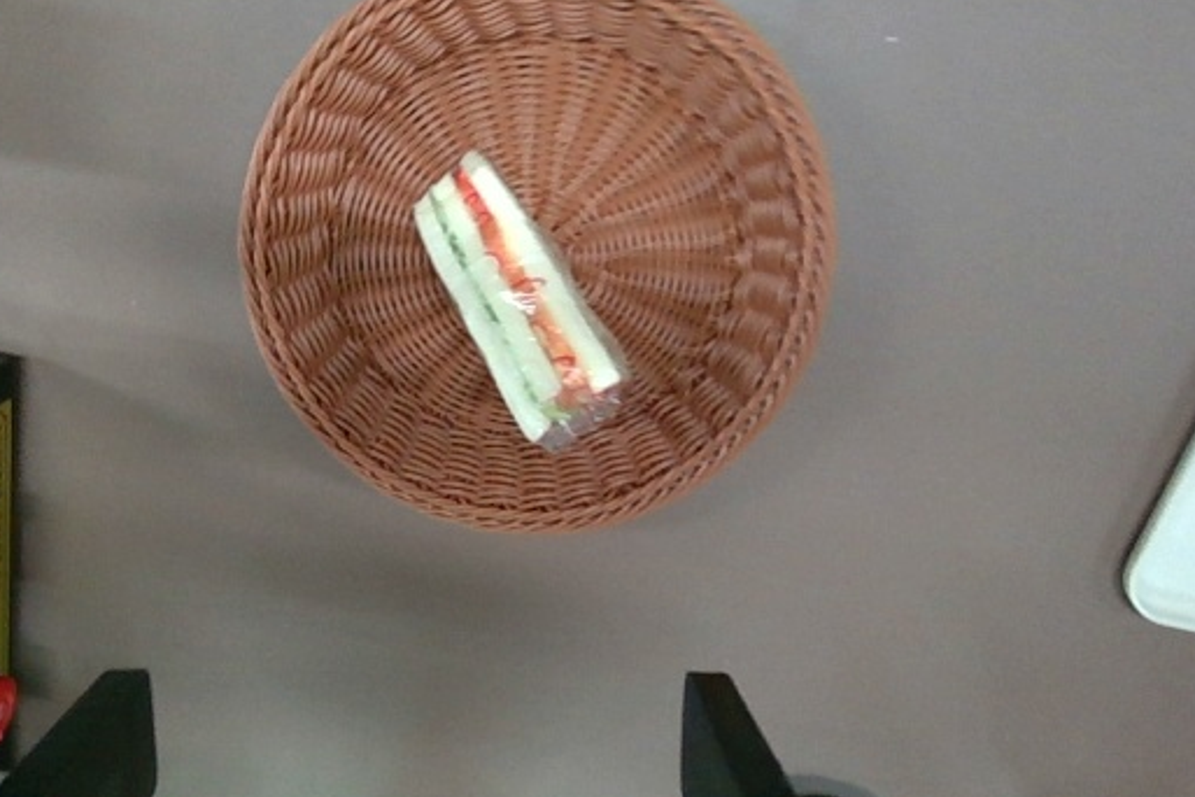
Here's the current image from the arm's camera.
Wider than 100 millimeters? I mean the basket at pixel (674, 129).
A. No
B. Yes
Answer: B. Yes
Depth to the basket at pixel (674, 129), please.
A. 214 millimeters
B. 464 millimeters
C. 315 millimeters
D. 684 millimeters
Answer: B. 464 millimeters
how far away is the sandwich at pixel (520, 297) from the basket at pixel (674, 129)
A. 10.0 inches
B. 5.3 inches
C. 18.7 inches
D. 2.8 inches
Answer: B. 5.3 inches
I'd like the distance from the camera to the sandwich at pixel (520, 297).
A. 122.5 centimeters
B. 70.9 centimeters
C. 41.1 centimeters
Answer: C. 41.1 centimeters
